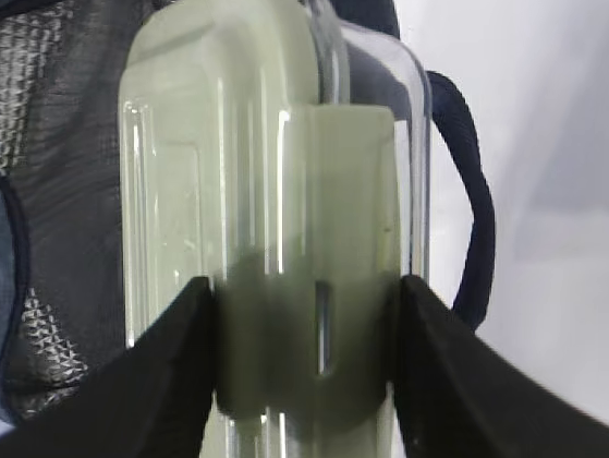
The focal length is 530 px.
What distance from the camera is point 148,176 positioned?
0.149m

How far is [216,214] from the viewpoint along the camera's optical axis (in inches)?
4.33

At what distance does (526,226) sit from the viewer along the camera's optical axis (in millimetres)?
349

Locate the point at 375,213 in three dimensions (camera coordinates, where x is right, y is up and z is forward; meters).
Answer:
(0.013, 0.003, 0.101)

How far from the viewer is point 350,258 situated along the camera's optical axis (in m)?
0.100

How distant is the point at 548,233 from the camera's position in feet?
1.092

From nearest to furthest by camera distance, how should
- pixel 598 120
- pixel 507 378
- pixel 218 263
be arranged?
pixel 507 378, pixel 218 263, pixel 598 120

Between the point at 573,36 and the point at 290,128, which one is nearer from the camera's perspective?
the point at 290,128

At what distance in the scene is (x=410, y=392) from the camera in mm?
101

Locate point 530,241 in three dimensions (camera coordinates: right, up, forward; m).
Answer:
(0.145, -0.008, 0.345)

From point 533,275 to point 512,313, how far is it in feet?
0.094

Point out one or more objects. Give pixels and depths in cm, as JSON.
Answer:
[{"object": "box", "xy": [253, 173], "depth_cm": 10.3}]

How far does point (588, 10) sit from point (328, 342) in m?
0.334

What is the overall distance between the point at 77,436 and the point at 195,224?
63mm

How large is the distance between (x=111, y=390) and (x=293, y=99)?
56mm

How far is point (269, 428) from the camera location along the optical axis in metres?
0.106

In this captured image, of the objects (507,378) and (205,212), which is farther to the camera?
(205,212)

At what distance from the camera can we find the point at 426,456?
9.2 cm
